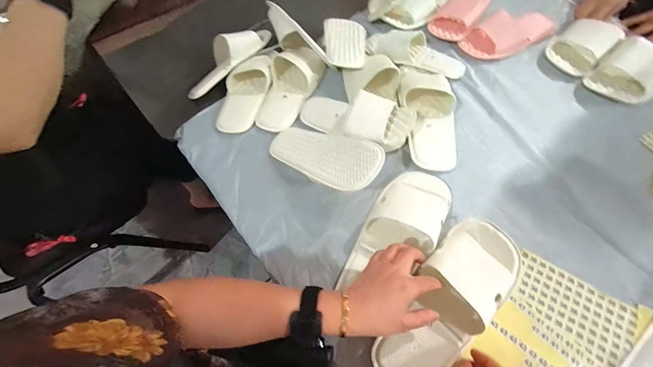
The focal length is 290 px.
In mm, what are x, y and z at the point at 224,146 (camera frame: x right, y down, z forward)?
(-210, -77, 593)

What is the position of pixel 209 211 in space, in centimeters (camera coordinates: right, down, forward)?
(-50.8, 12.2, 124.1)

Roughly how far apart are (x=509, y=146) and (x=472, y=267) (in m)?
0.27

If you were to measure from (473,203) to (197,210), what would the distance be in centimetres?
109.9

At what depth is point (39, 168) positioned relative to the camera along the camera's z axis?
702mm

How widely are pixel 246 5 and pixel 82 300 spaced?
0.94 m

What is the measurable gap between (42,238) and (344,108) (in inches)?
30.65

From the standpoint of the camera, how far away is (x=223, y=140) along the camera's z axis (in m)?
0.60

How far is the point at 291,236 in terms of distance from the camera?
0.49 m

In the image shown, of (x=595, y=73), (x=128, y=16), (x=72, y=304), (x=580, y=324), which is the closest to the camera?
(x=72, y=304)

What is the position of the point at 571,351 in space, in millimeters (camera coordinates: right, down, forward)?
(338, 232, 396)

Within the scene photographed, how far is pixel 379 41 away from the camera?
67.5 centimetres

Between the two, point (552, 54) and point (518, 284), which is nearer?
point (518, 284)

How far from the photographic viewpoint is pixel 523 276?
0.44m

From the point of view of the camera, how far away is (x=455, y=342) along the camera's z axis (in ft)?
1.31

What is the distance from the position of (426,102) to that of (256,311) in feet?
1.62

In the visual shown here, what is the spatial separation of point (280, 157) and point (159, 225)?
942mm

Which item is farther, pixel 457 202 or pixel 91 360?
pixel 457 202

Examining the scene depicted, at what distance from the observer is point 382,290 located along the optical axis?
349 millimetres

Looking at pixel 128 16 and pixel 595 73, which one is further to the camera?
pixel 128 16

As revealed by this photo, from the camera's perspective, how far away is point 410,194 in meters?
0.49

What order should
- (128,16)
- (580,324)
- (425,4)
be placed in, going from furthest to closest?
(128,16) → (425,4) → (580,324)

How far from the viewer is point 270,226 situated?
0.51 metres
